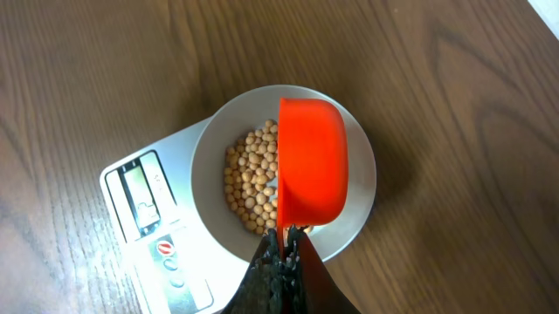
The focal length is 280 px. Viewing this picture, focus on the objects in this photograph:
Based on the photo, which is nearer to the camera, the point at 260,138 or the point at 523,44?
the point at 260,138

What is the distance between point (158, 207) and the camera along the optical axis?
0.244 metres

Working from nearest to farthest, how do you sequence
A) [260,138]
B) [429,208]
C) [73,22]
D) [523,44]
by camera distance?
[260,138], [429,208], [523,44], [73,22]

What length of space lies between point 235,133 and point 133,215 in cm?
12.1

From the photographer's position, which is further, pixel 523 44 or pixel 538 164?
pixel 523 44

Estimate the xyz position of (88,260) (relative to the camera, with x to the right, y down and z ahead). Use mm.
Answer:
(-172, 96, 257)

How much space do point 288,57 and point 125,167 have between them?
0.618 feet

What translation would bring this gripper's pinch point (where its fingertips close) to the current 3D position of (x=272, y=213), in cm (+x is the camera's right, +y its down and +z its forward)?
(-0.3, 0.9, 12.0)

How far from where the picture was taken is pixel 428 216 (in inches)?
9.98

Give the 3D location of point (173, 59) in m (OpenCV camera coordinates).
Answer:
(-0.107, -0.099, 0.292)

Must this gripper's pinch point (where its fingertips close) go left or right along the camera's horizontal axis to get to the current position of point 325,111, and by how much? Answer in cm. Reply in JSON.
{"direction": "right", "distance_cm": 2.2}

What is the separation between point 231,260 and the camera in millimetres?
231

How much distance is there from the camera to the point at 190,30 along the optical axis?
29.8cm

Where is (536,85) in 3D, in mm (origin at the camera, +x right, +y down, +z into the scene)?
(253, -69, 274)

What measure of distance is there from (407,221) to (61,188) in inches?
12.83

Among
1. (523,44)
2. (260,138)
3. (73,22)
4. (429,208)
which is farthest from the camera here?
(73,22)

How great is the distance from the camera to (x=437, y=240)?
0.818 feet

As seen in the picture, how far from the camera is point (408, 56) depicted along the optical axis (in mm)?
284

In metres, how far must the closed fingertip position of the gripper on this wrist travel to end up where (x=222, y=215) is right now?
0.113

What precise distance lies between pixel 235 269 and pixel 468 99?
10.55 inches

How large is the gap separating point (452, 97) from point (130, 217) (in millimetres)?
320

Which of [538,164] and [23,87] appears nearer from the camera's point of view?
[538,164]

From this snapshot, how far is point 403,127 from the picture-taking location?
0.886 feet

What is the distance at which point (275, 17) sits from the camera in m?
0.298

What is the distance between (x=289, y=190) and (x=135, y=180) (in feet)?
0.621

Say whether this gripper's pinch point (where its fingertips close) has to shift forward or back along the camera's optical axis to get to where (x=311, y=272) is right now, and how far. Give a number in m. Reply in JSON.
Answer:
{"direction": "back", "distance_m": 0.028}

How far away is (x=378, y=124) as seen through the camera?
0.271 m
